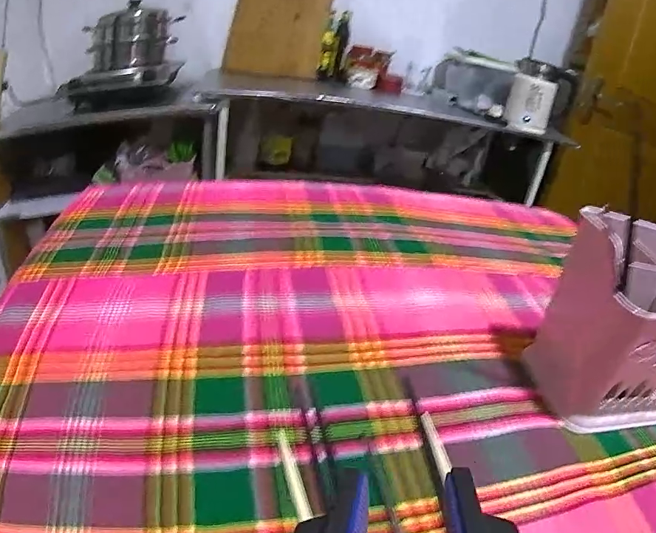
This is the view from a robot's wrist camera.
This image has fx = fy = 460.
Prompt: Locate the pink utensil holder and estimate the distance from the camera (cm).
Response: (x=634, y=336), 24.2 centimeters

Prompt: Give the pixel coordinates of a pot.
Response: (x=135, y=41)

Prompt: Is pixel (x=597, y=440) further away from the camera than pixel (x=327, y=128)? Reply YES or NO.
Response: NO

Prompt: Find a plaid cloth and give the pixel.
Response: (x=135, y=366)

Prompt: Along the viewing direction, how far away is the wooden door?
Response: 124.6 centimeters

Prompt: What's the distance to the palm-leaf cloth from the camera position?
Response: The camera can't see the palm-leaf cloth from here.

